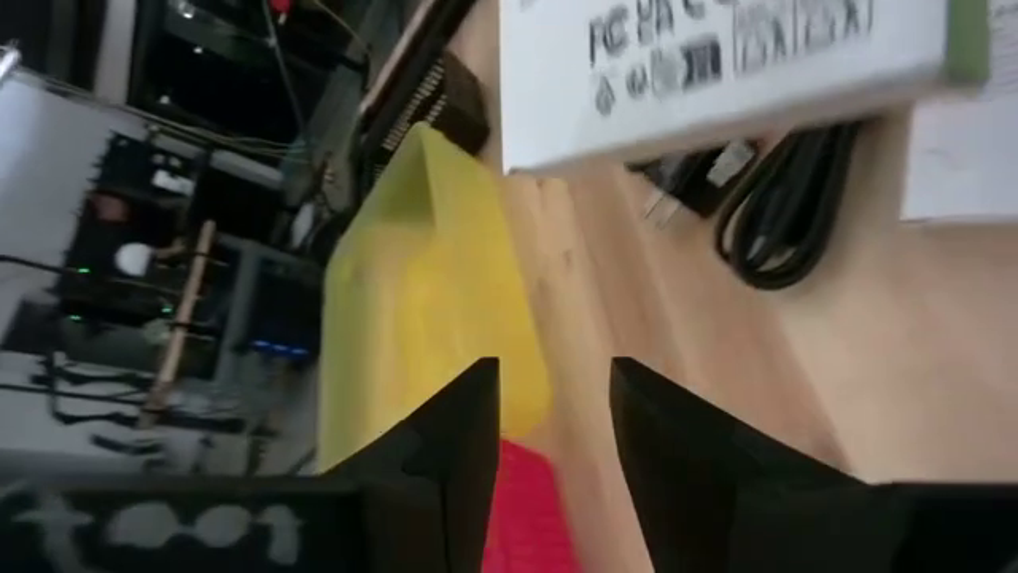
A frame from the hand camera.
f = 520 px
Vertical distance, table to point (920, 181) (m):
0.017
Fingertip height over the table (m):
0.123
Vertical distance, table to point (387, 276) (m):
0.018
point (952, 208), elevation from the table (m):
0.015
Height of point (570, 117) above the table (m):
0.140
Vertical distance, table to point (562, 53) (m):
0.144
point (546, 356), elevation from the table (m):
0.000
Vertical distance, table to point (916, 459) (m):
0.000
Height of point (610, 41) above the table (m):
0.143
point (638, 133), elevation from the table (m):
0.137
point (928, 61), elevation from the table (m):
0.135
